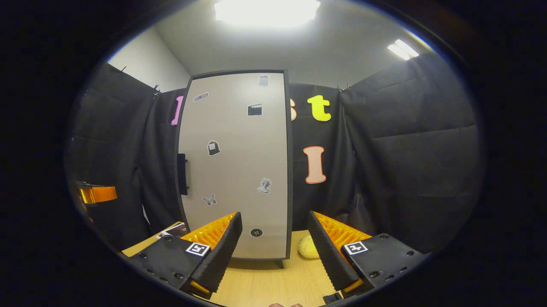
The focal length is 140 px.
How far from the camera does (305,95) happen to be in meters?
1.171

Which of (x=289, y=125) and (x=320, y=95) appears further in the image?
(x=320, y=95)

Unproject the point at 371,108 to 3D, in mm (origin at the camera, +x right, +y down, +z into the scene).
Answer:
(621, -352, 654)

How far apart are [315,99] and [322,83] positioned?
1.319ft

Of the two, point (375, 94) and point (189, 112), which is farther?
point (375, 94)

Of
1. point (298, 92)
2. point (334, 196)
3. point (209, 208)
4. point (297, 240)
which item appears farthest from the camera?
point (298, 92)

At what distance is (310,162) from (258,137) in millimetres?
781

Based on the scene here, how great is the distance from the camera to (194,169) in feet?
1.298

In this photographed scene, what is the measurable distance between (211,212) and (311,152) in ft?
3.025

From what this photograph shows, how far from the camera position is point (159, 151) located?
35.58 inches

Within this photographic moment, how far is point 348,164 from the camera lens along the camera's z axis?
0.875 metres

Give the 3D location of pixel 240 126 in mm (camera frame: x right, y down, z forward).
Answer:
(-107, -108, 409)

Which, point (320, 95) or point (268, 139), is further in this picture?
point (320, 95)

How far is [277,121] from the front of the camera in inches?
16.32

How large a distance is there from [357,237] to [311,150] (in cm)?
106.4

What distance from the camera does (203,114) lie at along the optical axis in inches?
15.93

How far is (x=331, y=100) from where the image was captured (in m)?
1.101

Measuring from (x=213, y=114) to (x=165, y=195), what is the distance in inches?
43.71

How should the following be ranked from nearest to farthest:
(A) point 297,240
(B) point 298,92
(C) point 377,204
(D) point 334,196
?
1. (C) point 377,204
2. (A) point 297,240
3. (D) point 334,196
4. (B) point 298,92

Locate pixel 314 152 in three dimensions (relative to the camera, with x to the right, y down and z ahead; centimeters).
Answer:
(33.6, -4.0, 110.8)

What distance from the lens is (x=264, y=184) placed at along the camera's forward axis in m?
0.406

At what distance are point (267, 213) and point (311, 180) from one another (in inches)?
30.12

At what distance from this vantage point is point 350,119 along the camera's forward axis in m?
0.863
